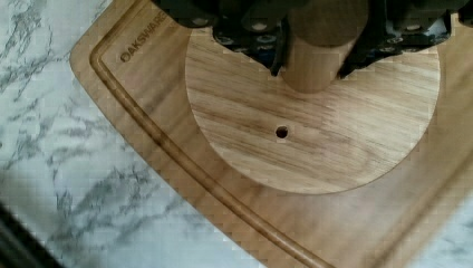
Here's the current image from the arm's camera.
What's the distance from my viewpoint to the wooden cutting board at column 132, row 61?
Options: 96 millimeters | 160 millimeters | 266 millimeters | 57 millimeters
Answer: 266 millimeters
